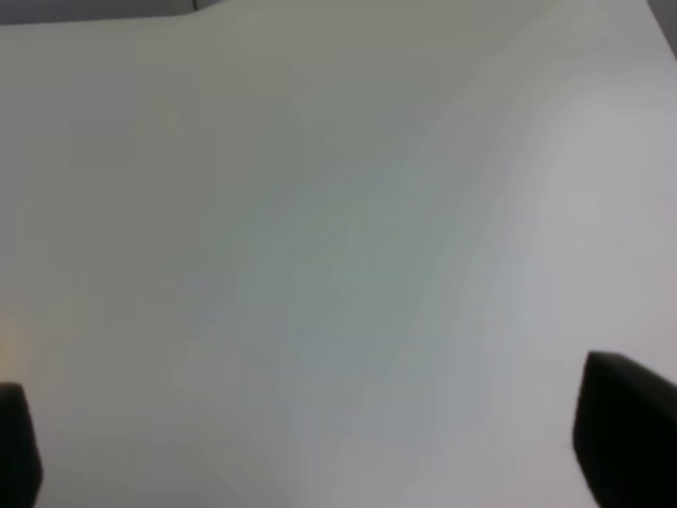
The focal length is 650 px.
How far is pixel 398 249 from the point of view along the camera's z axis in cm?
43.2

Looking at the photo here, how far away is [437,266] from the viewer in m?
0.422

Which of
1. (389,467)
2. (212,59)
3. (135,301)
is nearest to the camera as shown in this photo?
(389,467)

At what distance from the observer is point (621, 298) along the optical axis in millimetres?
398

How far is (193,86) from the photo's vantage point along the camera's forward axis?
535 millimetres

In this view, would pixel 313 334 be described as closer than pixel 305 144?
Yes

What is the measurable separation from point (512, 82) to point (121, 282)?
32.7 cm

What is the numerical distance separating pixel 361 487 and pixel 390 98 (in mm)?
298

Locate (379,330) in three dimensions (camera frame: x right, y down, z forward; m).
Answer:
(0.021, 0.039, 0.399)

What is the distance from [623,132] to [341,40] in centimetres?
23.9

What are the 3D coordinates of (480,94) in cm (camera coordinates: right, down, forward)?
(10.5, -13.3, 50.4)

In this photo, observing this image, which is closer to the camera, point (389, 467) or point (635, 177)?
point (389, 467)

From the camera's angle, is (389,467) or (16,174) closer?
(389,467)

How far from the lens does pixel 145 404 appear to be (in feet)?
1.265

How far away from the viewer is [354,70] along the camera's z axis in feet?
1.741

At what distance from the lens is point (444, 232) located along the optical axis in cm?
43.5

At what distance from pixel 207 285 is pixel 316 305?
2.96 inches

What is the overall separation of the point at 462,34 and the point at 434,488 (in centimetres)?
37.2

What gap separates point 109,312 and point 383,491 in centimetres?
20.9

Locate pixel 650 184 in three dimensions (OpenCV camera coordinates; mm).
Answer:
(206, -56, 443)

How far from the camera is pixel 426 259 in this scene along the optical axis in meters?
0.425

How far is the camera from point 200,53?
55.8 centimetres

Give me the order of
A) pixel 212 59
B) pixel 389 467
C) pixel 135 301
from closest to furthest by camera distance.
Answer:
pixel 389 467 → pixel 135 301 → pixel 212 59
